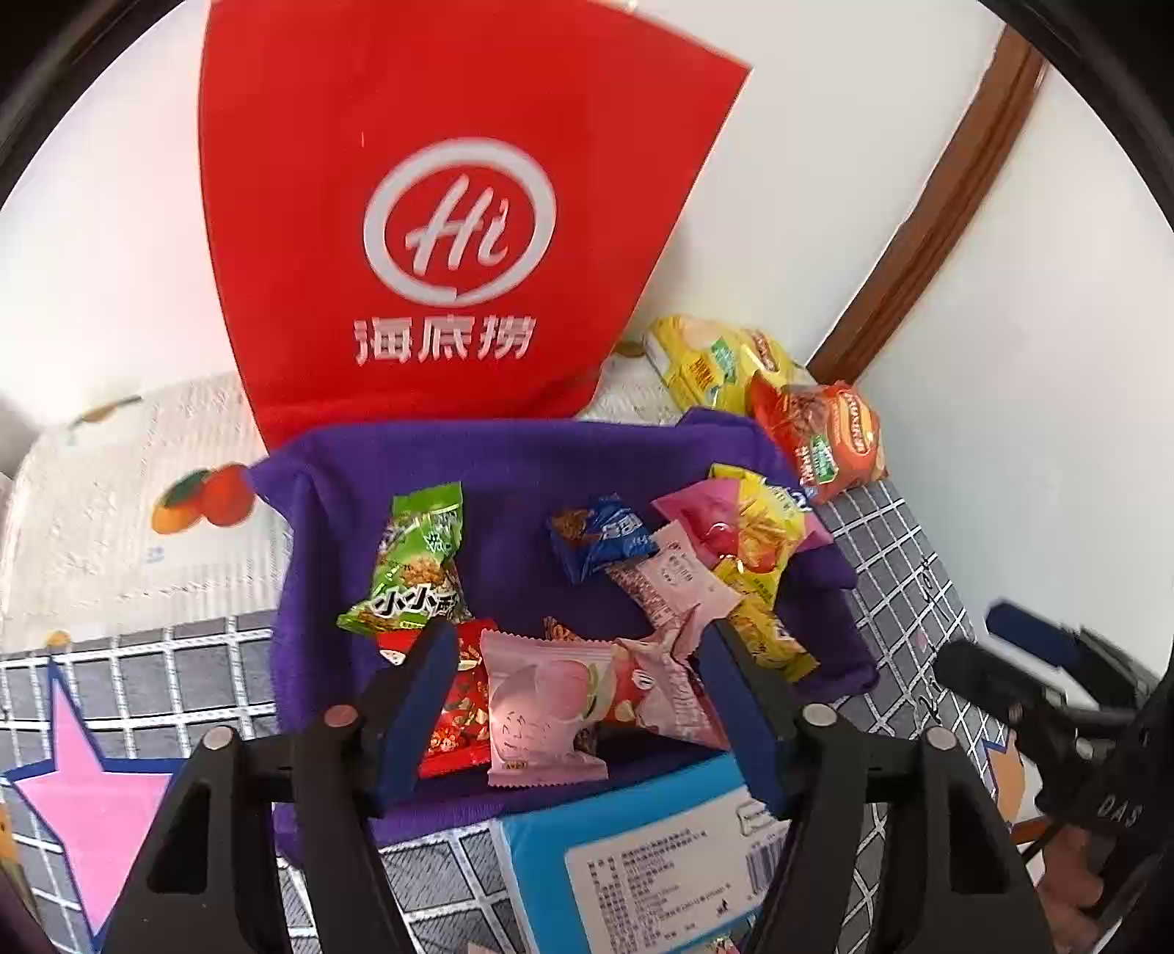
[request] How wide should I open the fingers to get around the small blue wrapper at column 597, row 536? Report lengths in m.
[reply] Best guess: 0.039 m.
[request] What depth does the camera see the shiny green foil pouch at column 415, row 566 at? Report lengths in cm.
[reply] The camera is 18.5 cm from the shiny green foil pouch at column 415, row 566.
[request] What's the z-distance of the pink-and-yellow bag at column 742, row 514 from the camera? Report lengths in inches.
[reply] I'd say 10.4 in.
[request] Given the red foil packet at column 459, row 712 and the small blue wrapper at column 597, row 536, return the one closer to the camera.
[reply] The red foil packet is nearer.
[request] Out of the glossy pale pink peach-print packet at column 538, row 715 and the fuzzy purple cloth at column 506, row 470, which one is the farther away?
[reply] I'd go with the fuzzy purple cloth.
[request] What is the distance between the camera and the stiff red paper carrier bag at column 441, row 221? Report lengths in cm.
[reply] The camera is 15.4 cm from the stiff red paper carrier bag at column 441, row 221.
